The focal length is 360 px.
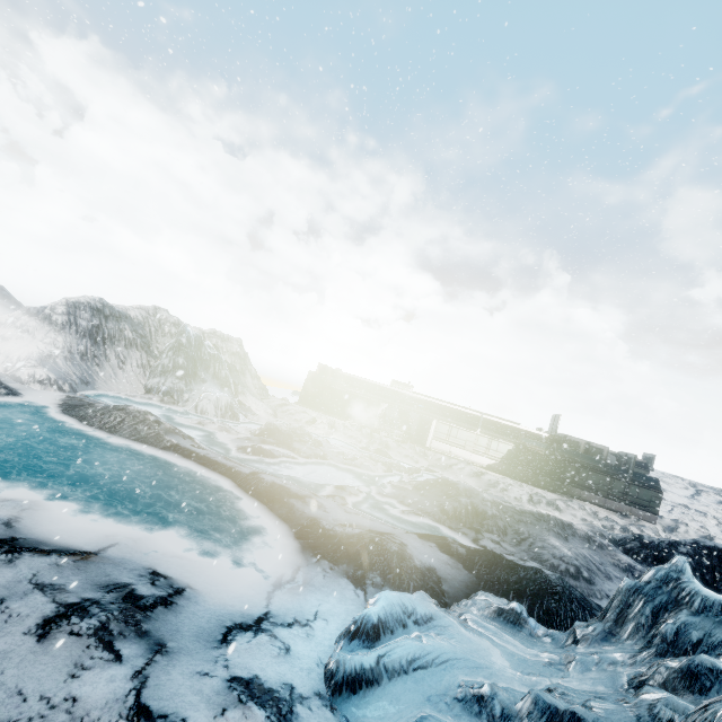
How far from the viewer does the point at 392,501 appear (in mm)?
17109

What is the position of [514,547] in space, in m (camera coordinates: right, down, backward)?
(6.39, 7.74, -14.97)

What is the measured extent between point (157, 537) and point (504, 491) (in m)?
24.2

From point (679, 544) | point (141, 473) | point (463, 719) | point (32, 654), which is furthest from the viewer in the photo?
point (679, 544)

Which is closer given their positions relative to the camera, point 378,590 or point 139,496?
point 378,590

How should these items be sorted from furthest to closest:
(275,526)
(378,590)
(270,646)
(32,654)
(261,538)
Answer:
1. (275,526)
2. (261,538)
3. (378,590)
4. (270,646)
5. (32,654)

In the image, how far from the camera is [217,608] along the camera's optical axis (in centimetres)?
667

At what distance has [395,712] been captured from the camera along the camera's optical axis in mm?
5184

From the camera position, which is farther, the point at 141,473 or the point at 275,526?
the point at 141,473

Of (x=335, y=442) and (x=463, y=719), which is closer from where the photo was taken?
(x=463, y=719)

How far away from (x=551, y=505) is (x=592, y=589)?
46.9 feet

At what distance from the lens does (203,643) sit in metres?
5.60

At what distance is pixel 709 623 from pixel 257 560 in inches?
338

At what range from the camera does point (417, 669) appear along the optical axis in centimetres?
586

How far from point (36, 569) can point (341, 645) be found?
5.28m

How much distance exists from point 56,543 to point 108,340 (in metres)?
20.5

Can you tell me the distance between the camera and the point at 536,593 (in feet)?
31.9

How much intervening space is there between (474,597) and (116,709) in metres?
7.84

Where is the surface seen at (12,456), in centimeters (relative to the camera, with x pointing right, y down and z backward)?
(-1022, 280, -1060)

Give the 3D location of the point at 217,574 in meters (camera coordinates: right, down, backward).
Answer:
(-3.11, 4.63, -7.81)

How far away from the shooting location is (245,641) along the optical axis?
19.2 feet

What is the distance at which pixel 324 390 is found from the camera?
37.6m

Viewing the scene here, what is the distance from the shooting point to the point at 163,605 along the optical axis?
20.2 feet
